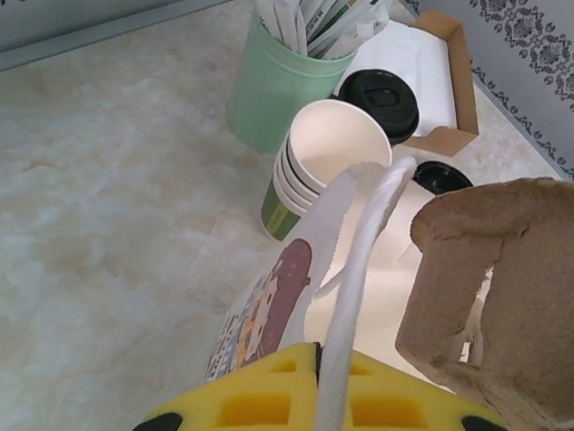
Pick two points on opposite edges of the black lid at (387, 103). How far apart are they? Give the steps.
Actual span ≈ 8.5 cm
Opposite edges: (352, 74), (416, 128)
Span in pixels = √((416 - 352)² + (128 - 74)²) = 84 px
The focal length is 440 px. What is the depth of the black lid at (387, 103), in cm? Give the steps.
Distance = focal length × actual span / span in pixels = 440 × 8.5 / 84 = 44.5 cm
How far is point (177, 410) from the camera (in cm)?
6.5
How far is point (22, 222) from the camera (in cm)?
39.2
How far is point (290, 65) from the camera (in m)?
0.389
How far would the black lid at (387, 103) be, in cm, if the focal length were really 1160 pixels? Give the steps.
Distance = focal length × actual span / span in pixels = 1160 × 8.5 / 84 = 117.4 cm
